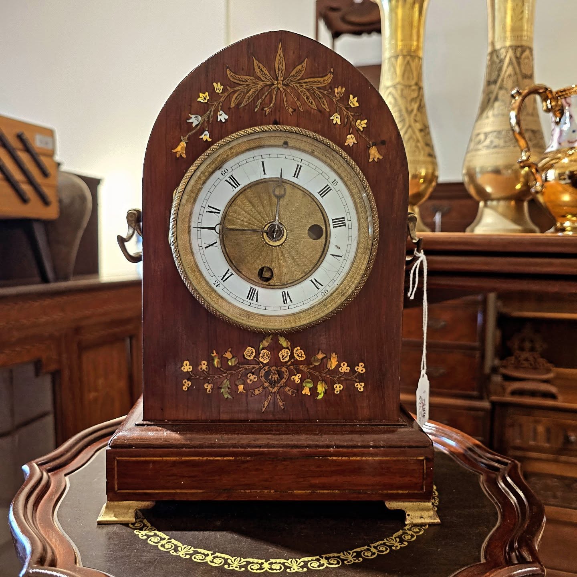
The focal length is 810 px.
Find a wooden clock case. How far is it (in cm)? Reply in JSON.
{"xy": [188, 332], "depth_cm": 50.1}
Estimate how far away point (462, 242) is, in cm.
54.8
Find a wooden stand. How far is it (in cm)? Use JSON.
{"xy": [269, 464], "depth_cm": 48.6}
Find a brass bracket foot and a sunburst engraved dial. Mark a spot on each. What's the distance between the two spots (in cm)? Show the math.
Brass bracket foot: pixel (121, 512), depth ~ 48.9 cm
Sunburst engraved dial: pixel (275, 228), depth ~ 49.6 cm
Difference across the image ~ 19.6 cm
Depth difference = 49.6 - 48.9 = 0.7 cm
Straight-line distance = sqrt(difference across the image**2 + depth difference**2) = sqrt(19.6**2 + 0.7**2) = 19.6 cm
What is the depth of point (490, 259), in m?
0.547
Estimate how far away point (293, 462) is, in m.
0.485
